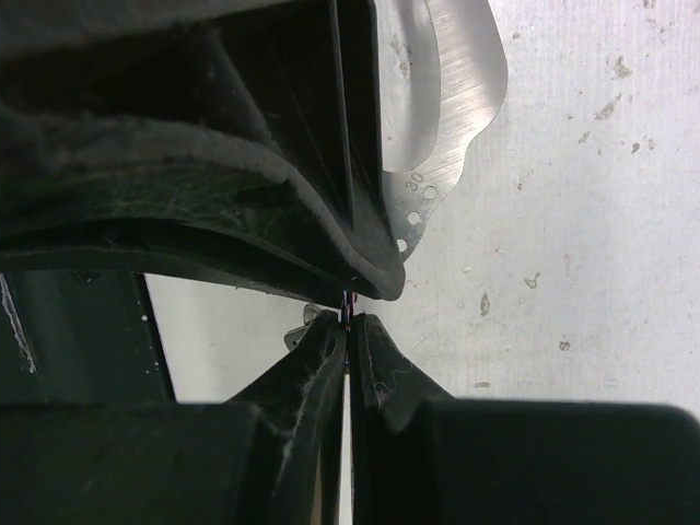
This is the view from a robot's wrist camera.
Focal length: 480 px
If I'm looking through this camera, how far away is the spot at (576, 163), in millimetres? 200 millimetres
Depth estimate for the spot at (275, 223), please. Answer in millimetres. 78 millimetres
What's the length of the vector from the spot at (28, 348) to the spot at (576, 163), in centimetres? 27 centimetres
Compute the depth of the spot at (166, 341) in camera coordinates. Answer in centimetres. 23 centimetres
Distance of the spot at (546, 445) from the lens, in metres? 0.03 metres
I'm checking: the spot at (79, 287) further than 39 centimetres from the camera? No
